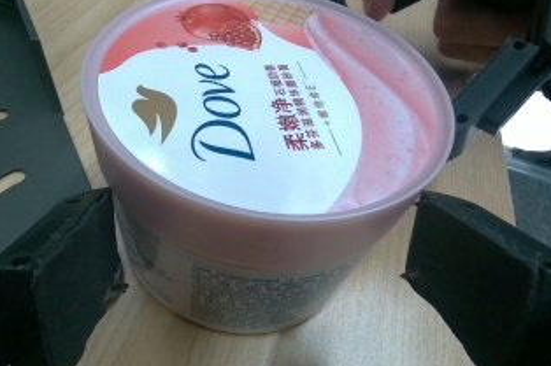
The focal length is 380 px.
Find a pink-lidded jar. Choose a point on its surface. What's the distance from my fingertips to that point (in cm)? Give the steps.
Where the fingertips would meet: pixel (260, 225), depth ≈ 11.4 cm
Pink-lidded jar: pixel (271, 109), depth ≈ 9.4 cm
Forward = object depth - fingertip depth = 9.4 - 11.4 = -2.0 cm
Right of the fingertips ≈ 0.1 cm
Down from the fingertips ≈ -3.0 cm
Straight-line distance = √(forward² + right² + down²) = √((-2.0)² + 0.1² + (-3.0)²) = 3.6 cm
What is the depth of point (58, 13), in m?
0.239
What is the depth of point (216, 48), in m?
0.107
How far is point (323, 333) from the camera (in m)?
0.131
